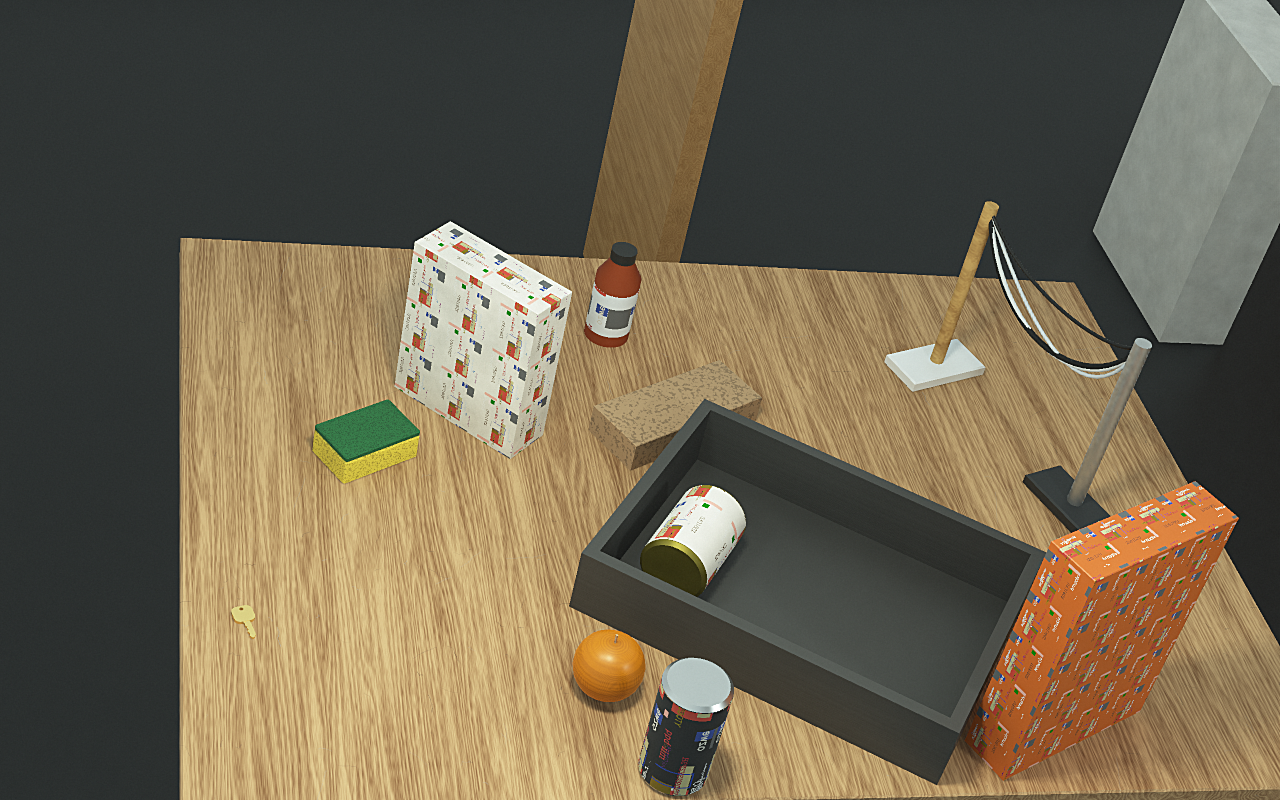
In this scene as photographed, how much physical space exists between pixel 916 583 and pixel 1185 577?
0.325m

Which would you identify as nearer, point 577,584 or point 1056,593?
point 1056,593

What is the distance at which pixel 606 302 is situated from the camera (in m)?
2.278

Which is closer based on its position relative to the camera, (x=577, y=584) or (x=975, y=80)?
(x=577, y=584)

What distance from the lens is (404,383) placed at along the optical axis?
7.133ft

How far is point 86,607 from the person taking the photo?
119.38 inches

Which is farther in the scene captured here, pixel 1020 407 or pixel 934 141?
pixel 934 141

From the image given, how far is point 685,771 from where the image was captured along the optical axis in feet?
5.850

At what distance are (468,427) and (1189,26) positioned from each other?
2476 millimetres

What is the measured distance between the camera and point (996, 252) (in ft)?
7.423

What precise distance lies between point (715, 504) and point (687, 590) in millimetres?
96

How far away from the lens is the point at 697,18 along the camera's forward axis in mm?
3246

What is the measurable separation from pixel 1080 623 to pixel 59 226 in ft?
8.370

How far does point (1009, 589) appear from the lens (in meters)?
2.088

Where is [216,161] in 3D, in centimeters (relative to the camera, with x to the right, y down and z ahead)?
(-86.6, -48.7, 402.9)

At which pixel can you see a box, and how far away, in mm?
[666, 411], 2185 mm

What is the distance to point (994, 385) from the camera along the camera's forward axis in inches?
94.61

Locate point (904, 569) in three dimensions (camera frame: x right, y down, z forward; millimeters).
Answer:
(283, 181, 2106)
